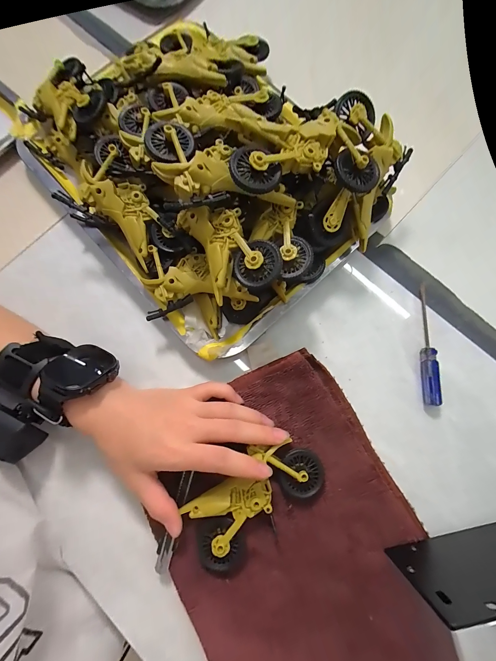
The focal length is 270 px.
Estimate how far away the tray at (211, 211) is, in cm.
25.8
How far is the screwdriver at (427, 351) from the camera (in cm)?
26.1
